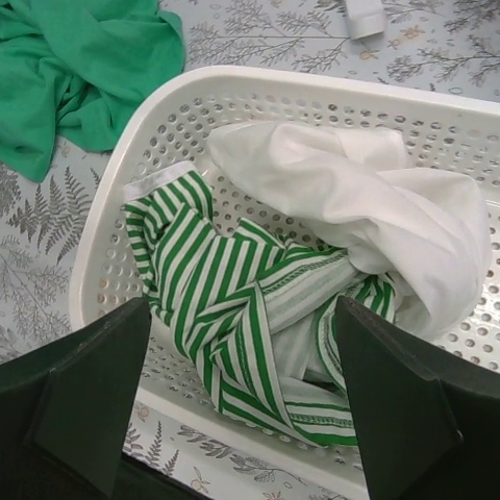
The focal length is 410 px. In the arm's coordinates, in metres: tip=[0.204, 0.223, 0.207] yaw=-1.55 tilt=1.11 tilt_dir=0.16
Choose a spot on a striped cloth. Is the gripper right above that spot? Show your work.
Striped cloth: at (246, 299)
Going straight down, the gripper lands at: (287, 322)
Gap right in the picture ≈ -0.026 m
Gap up in the picture ≈ 0.014 m
Picture right, in the arm's axes = (cos(yaw), sin(yaw)) = (cos(-1.55), sin(-1.55)) = (0.021, -1.000)
Picture up, in the arm's axes = (-sin(yaw), cos(yaw)) = (1.000, 0.021)
Move = gap right × picture right + gap up × picture up = -0.026 × (0.021, -1.000) + 0.014 × (1.000, 0.021) = (0.013, 0.026) m
New position = tip + move = (0.204, 0.223) + (0.013, 0.026) = (0.217, 0.249) m
Length of the move = √(0.013² + 0.026²) = 0.029 m
Lined up (within 0.02 m)? 0.029 ≥ 0.02, so no
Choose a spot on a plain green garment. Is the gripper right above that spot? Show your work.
Plain green garment: at (14, 73)
Going straight down, the gripper lands at: (287, 322)
Gap right in the picture ≈ -0.272 m
Gap up in the picture ≈ 0.244 m
Picture right, in the arm's axes = (cos(yaw), sin(yaw)) = (cos(-1.55), sin(-1.55)) = (0.021, -1.000)
Picture up, in the arm's axes = (-sin(yaw), cos(yaw)) = (1.000, 0.021)
Move = gap right × picture right + gap up × picture up = -0.272 × (0.021, -1.000) + 0.244 × (1.000, 0.021) = (0.238, 0.277) m
New position = tip + move = (0.204, 0.223) + (0.238, 0.277) = (0.442, 0.500) m
Length of the move = √(0.238² + 0.277²) = 0.365 m
Lined up (within 0.02 m)? 0.365 ≥ 0.02, so no
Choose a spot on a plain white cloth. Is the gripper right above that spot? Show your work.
Plain white cloth: at (407, 223)
Going straight down, the gripper lands at: (287, 322)
Gap right in the picture ≈ 0.070 m
Gap up in the picture ≈ 0.054 m
Picture right, in the arm's axes = (cos(yaw), sin(yaw)) = (cos(-1.55), sin(-1.55)) = (0.021, -1.000)
Picture up, in the arm's axes = (-sin(yaw), cos(yaw)) = (1.000, 0.021)
Move = gap right × picture right + gap up × picture up = 0.070 × (0.021, -1.000) + 0.054 × (1.000, 0.021) = (0.055, -0.069) m
New position = tip + move = (0.204, 0.223) + (0.055, -0.069) = (0.259, 0.154) m
Length of the move = √(0.055² + (-0.069)²) = 0.088 m
Lined up (within 0.02 m)? 0.088 ≥ 0.02, so no
